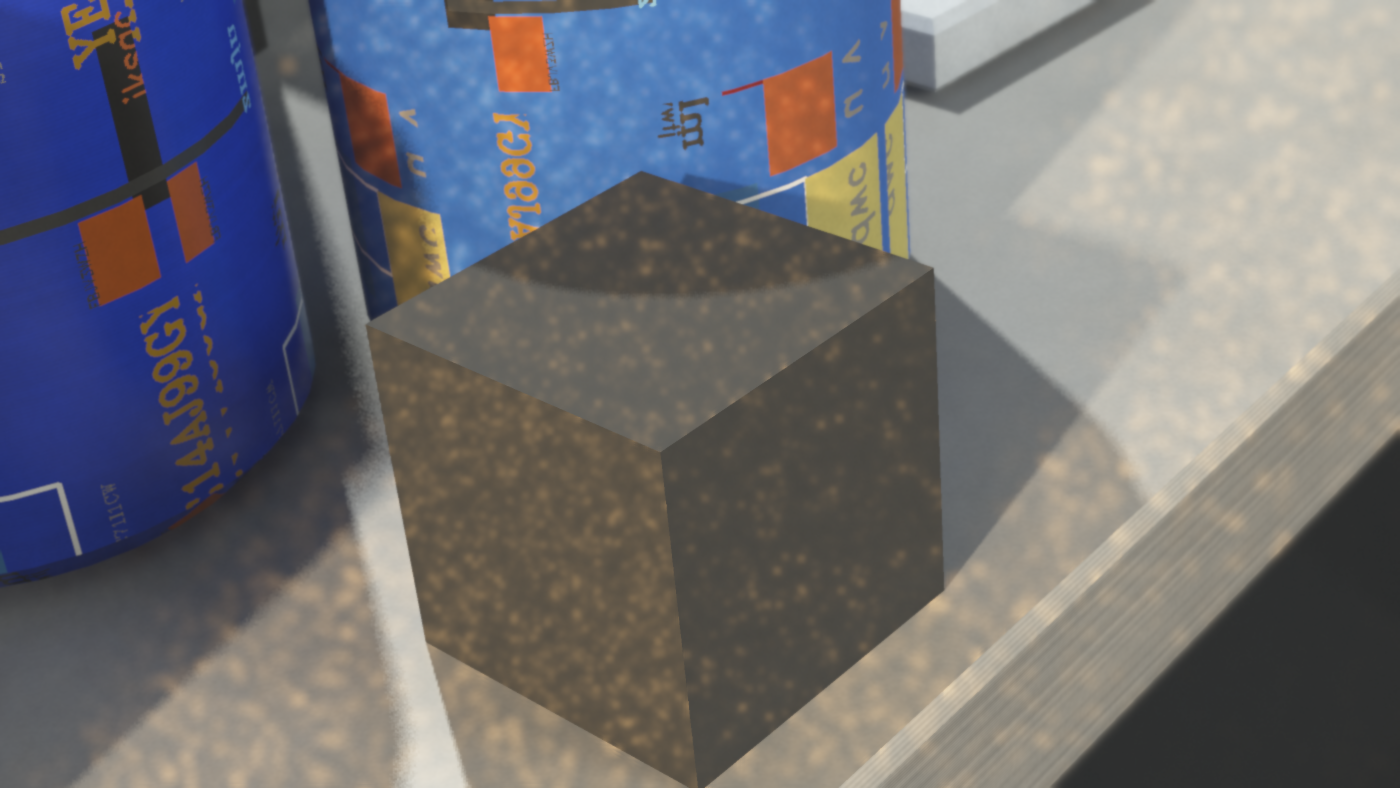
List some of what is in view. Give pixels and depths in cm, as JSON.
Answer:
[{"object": "cube", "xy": [668, 465], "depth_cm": 21.9}]

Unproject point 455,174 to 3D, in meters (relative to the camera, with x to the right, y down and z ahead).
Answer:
(-0.032, -0.028, 0.285)

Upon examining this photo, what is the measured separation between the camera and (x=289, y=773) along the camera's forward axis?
0.249 metres

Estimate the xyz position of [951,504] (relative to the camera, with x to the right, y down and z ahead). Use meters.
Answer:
(0.032, 0.014, 0.283)

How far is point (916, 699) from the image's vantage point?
0.251m

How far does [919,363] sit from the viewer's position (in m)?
0.248

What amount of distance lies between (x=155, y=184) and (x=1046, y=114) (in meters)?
0.169

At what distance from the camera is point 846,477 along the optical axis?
0.244 metres

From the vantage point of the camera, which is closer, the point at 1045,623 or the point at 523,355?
the point at 523,355

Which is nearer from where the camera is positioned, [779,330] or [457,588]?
[779,330]

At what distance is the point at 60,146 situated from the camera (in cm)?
25.5

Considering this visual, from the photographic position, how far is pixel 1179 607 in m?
0.292

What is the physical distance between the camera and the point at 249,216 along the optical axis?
0.936 ft

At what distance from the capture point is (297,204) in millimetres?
373

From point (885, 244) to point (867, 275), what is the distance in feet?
0.221

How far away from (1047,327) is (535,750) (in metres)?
0.109

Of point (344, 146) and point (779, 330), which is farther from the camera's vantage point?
point (344, 146)

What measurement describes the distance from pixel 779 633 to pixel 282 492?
8.6 centimetres
